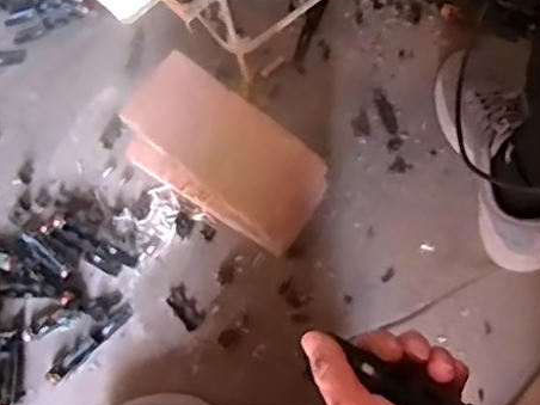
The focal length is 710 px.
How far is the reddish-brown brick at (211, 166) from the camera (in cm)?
84.8
